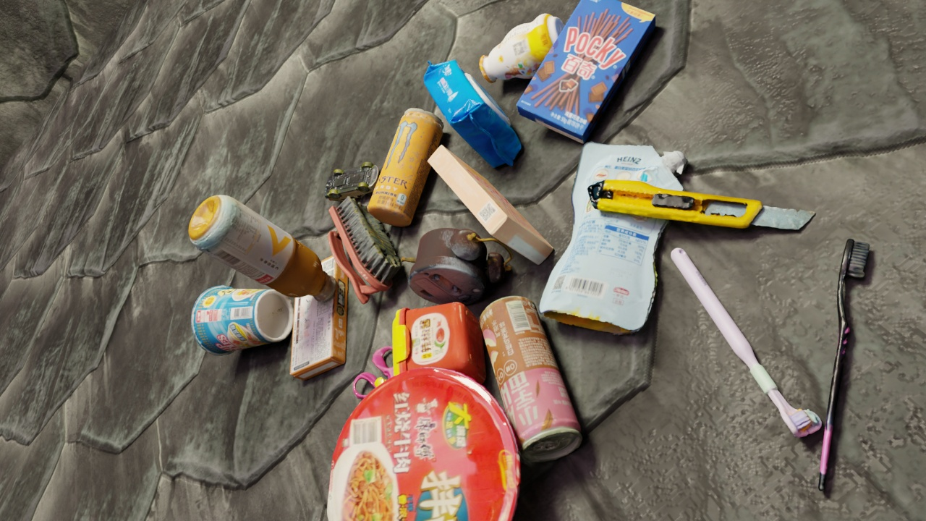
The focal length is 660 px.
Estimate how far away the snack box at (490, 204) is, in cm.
71.2
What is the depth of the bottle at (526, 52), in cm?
79.8
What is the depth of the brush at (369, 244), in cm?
83.0
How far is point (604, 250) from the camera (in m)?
0.608
